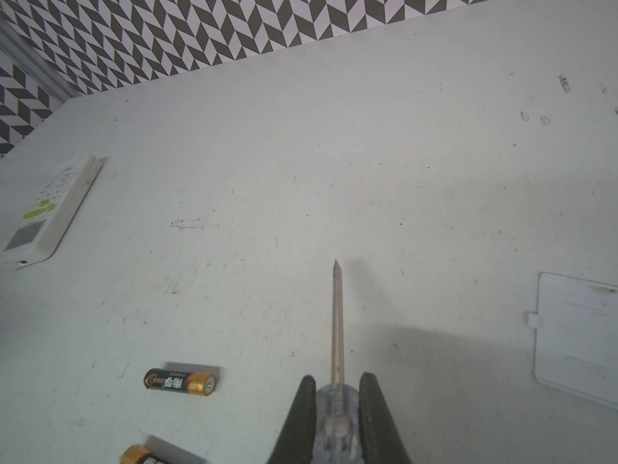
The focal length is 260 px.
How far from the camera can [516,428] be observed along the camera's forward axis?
0.09 m

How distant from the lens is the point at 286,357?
13.9 cm

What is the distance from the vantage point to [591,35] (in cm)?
19.2

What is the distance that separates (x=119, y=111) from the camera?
19.52 inches

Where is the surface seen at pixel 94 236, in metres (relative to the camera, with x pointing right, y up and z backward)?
(-0.218, -0.006, -0.284)

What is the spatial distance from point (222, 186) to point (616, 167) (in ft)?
0.91

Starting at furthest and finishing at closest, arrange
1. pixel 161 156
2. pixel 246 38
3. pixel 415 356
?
pixel 246 38, pixel 161 156, pixel 415 356

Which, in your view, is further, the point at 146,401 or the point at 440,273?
the point at 146,401

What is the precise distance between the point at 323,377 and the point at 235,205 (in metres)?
0.15

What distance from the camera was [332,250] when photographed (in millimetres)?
166

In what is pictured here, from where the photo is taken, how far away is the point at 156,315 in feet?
0.63

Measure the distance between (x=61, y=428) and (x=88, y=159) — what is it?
30.9cm

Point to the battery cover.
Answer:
(597, 341)

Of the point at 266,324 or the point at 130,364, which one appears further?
the point at 130,364

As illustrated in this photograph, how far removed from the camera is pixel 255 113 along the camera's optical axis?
31.1 centimetres

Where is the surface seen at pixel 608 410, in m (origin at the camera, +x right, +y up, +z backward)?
(0.111, -0.062, -0.082)

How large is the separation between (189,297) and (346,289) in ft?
0.38

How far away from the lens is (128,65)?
50.3 centimetres

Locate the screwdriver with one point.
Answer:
(336, 321)
